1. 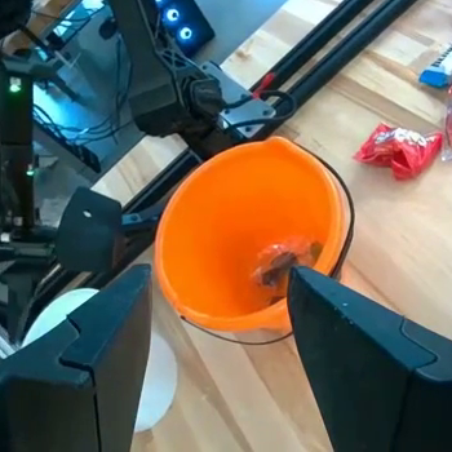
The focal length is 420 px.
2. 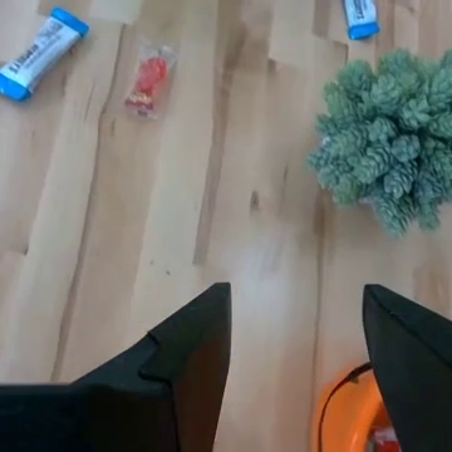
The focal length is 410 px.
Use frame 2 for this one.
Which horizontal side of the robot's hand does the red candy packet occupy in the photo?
left
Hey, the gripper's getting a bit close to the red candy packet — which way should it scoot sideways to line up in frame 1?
right
